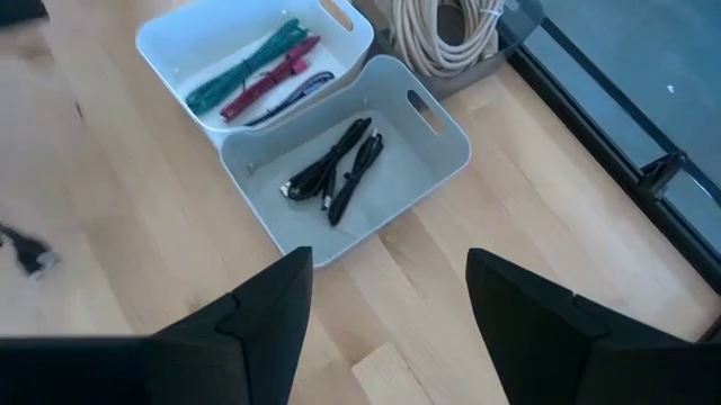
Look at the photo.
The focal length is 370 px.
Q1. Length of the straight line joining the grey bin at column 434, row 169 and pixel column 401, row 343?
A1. I get 18.2 cm.

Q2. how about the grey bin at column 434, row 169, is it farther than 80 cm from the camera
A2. No.

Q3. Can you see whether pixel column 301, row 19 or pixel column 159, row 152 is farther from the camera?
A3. Pixel column 301, row 19, I'd say.

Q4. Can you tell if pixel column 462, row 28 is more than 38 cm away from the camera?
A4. Yes.

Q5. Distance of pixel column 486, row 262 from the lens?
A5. Pixel column 486, row 262 sits about 9.4 cm away.

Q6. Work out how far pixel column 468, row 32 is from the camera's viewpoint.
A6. I'd estimate 43.9 cm.

